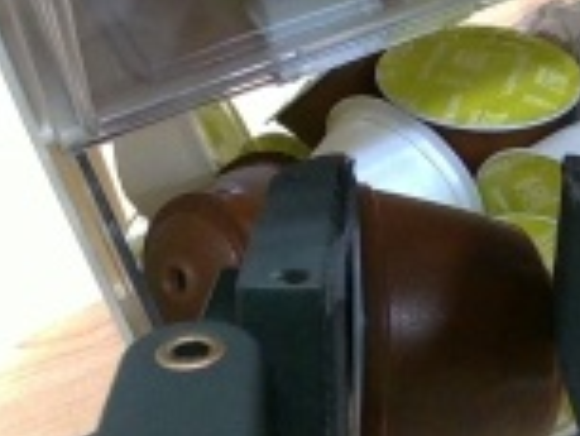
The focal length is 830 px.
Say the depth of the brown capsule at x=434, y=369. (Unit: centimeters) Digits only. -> 9.9
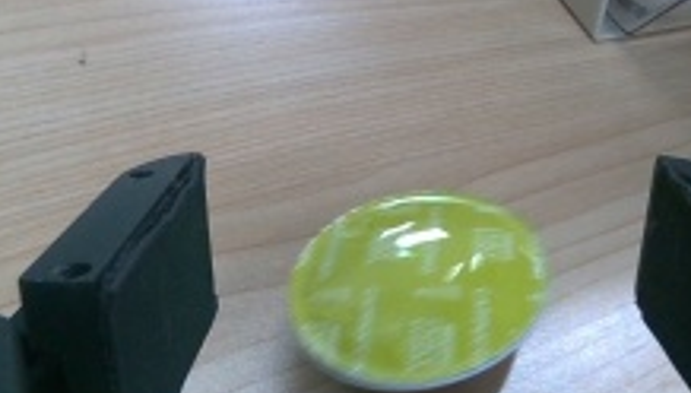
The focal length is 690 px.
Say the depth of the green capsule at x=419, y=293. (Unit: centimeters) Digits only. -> 13.1
